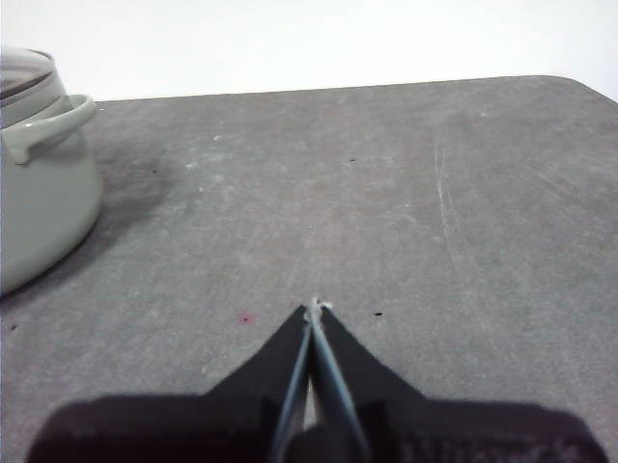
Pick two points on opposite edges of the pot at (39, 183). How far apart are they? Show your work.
Physical size: about 17.3 cm
Edges: (51, 57), (51, 266)
Size in pixels = 266 - 57 = 209 px
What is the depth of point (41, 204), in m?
0.311
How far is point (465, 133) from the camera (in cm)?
53.9
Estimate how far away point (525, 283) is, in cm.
31.0
